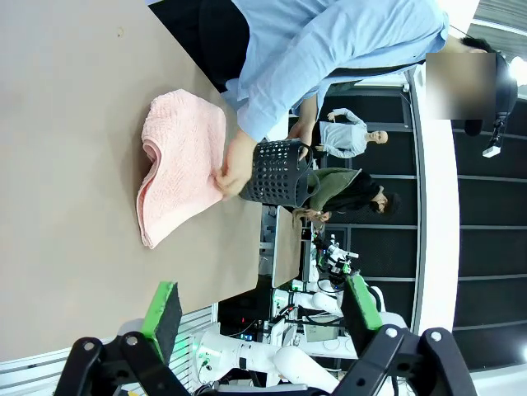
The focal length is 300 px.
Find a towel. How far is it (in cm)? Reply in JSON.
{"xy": [184, 129], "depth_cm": 54.6}
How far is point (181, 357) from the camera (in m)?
0.891
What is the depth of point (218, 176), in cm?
68.4
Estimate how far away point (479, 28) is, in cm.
311.8
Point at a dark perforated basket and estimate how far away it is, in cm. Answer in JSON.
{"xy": [278, 181], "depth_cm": 89.4}
